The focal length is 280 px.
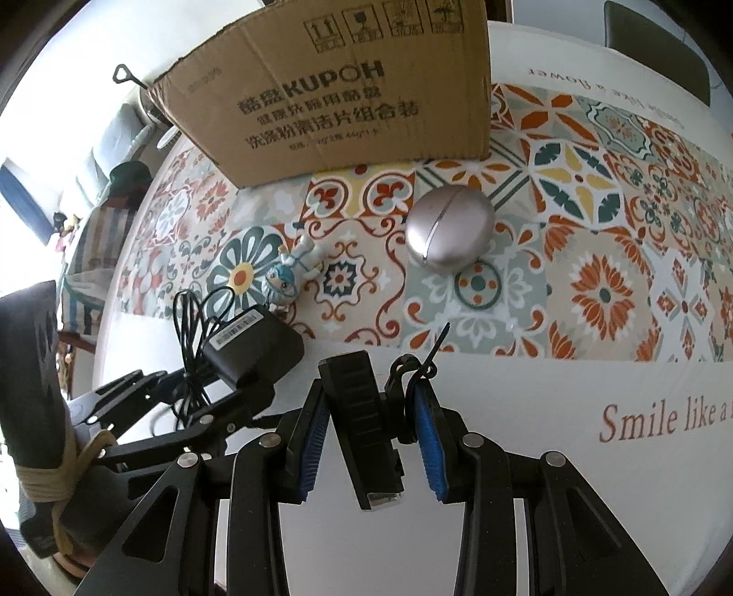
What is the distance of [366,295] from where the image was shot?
7.16 inches

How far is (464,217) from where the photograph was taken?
0.146 m

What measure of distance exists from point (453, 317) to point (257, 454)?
0.130m

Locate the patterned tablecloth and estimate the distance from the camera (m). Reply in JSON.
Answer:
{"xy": [595, 256], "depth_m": 0.144}

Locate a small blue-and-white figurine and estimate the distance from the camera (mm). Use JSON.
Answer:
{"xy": [290, 274], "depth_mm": 179}

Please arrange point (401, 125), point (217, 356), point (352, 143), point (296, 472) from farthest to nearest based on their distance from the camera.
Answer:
1. point (352, 143)
2. point (401, 125)
3. point (217, 356)
4. point (296, 472)

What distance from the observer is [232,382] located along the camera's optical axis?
13.2 cm

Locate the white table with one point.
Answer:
[595,481]

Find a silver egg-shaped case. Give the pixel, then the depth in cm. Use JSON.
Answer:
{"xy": [449, 236], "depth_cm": 14.8}

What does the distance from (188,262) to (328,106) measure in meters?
0.208

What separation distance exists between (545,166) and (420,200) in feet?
0.387

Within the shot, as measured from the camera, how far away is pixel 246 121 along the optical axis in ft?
0.512

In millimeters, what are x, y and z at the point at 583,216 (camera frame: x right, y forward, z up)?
(154, 152, 72)

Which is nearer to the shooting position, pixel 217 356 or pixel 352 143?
pixel 217 356

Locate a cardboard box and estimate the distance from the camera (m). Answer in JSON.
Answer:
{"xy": [334, 96], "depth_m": 0.138}

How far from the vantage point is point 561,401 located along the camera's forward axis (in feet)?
0.432

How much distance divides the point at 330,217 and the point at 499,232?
12.3cm

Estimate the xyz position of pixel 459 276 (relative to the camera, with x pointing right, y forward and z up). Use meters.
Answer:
(0.055, 0.168, 0.024)

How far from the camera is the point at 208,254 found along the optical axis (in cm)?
24.0

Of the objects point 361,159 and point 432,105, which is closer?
point 432,105

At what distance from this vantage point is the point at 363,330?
17.6cm

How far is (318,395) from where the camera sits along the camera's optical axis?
0.348 ft
